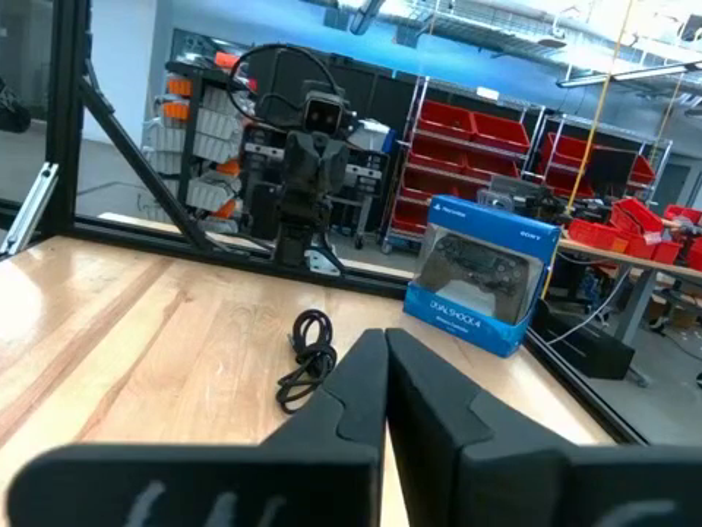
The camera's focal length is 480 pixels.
(1) Say the depth of the point at (x=636, y=369). Roughly is fine.
Solution: 10 ft
(2) distance from camera to the point at (x=669, y=68)? Roughly is fine.
Solution: 14 ft
(3) Which is closest to the camera between the point at (x=405, y=211) and the point at (x=568, y=240)?
Solution: the point at (x=568, y=240)
(4) Depth estimate for the point at (x=185, y=155), please. Roughly is fine.
Solution: 8 ft
